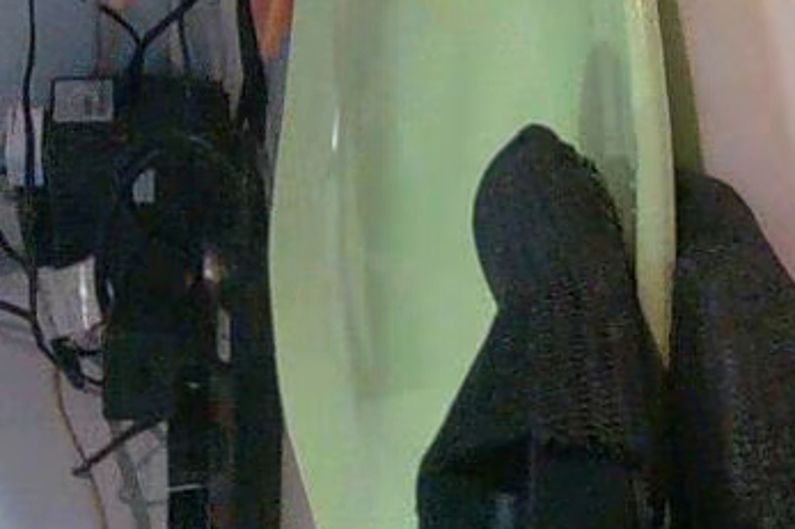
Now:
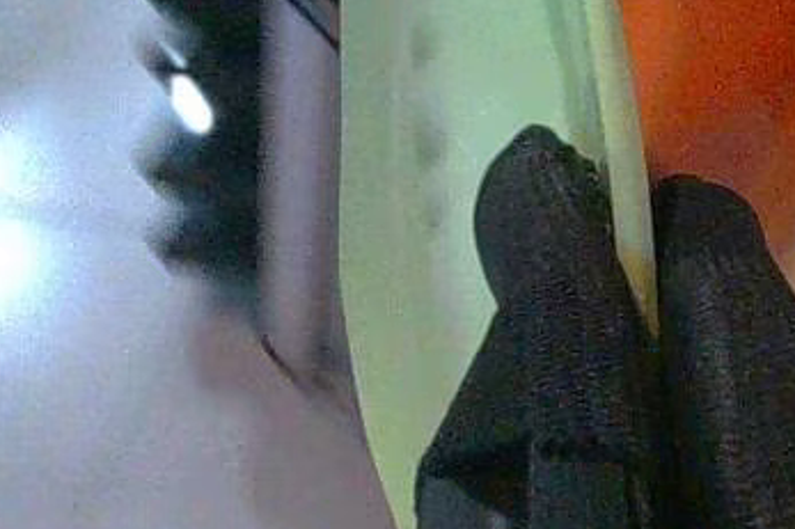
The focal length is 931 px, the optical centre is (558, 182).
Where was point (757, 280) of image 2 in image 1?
on the gripper
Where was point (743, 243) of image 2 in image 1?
on the gripper
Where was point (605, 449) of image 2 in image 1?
on the gripper
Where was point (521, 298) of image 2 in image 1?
on the gripper
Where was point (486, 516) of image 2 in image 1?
on the gripper
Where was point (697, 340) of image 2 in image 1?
on the gripper
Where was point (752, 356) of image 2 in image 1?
on the gripper
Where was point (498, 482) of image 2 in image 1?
on the gripper
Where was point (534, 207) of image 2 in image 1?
on the gripper
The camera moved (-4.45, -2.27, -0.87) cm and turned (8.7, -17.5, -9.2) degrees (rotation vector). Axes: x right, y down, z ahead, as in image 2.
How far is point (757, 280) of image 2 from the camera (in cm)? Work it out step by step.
Match in image 1: it moves with the camera, so can't triangulate
Depth ≈ 7.4 cm
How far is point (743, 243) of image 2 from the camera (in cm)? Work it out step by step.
Match in image 1: it moves with the camera, so can't triangulate
Depth ≈ 7.8 cm
